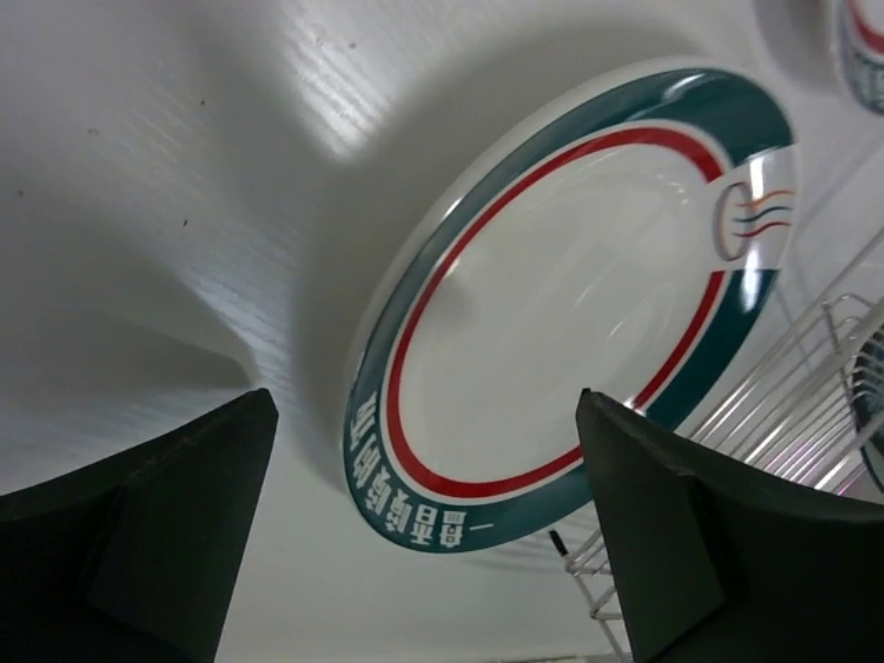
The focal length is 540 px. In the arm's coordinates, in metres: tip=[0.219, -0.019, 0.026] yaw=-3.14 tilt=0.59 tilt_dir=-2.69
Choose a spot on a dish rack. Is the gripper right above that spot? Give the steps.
Dish rack: pixel (788, 421)
Going straight down, the gripper lands at: (395, 366)
Offset right in the image ≈ 0.354 m
Offset up in the image ≈ -0.221 m
Image right, in the arm's axes = (cos(yaw), sin(yaw)) = (cos(-3.14), sin(-3.14)) = (-1.000, -0.002)
Image up, in the arm's axes = (-sin(yaw), cos(yaw)) = (0.002, -1.000)
Move = offset right × image right + offset up × image up = 0.354 × (-1.000, -0.002) + (-0.221) × (0.002, -1.000) = (-0.354, 0.220) m
Target = tip + move = (0.219, -0.019) + (-0.354, 0.220) = (-0.135, 0.201) m
Length of the move = √((-0.354)² + 0.220²) = 0.417 m
Lined up (within 0.02 m)? 0.417 ≥ 0.02, so no
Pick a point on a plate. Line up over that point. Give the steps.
Plate: pixel (602, 254)
Going straight down, the gripper lands at: (395, 366)
Offset right in the image ≈ 0.087 m
Offset up in the image ≈ 0.010 m
Image right, in the arm's axes = (cos(yaw), sin(yaw)) = (cos(-3.14), sin(-3.14)) = (-1.000, -0.002)
Image up, in the arm's axes = (-sin(yaw), cos(yaw)) = (0.002, -1.000)
Move = offset right × image right + offset up × image up = 0.087 × (-1.000, -0.002) + 0.010 × (0.002, -1.000) = (-0.087, -0.010) m
Target = tip + move = (0.219, -0.019) + (-0.087, -0.010) = (0.132, -0.029) m
Length of the move = √((-0.087)² + (-0.010)²) = 0.088 m
Lined up before the move (within 0.02 m)? 0.088 ≥ 0.02, so no
